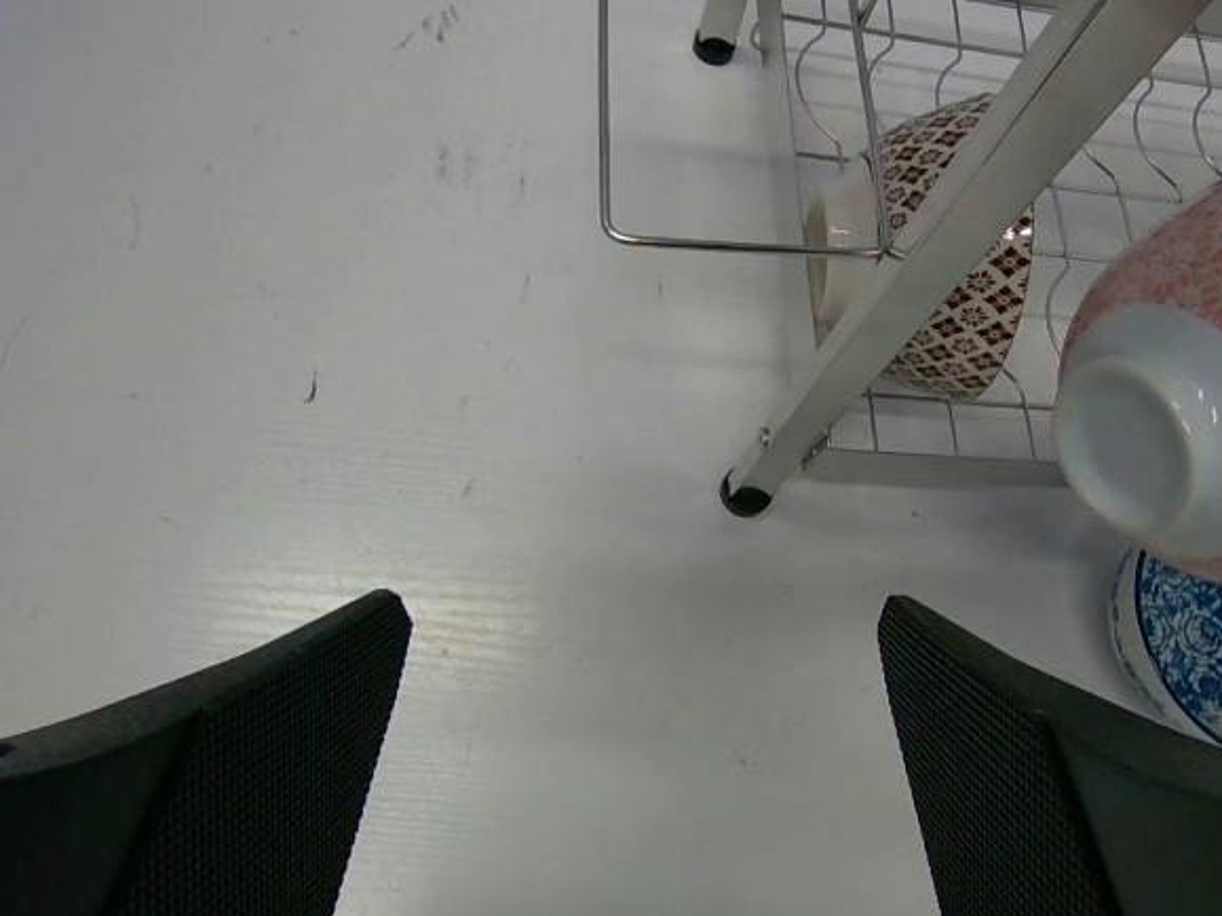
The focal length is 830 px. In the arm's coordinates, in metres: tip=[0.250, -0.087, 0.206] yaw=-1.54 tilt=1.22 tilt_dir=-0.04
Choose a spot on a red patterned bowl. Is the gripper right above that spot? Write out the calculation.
Red patterned bowl: pixel (1204, 406)
Spot straight below the gripper: (555, 710)
Gap right in the picture ~ 0.125 m
Gap up in the picture ~ 0.053 m
Picture right, in the arm's axes = (cos(yaw), sin(yaw)) = (cos(-1.54), sin(-1.54)) = (0.031, -1.000)
Picture up, in the arm's axes = (-sin(yaw), cos(yaw)) = (1.000, 0.031)
Move = gap right * picture right + gap up * picture up = 0.125 * (0.031, -1.000) + 0.053 * (1.000, 0.031) = (0.057, -0.123) m
New position = tip + move = (0.250, -0.087) + (0.057, -0.123) = (0.307, -0.210) m
Length of the move = sqrt(0.057**2 + (-0.123)**2) = 0.136 m
Lined up (within 0.02 m)? 0.136 >= 0.02, so no
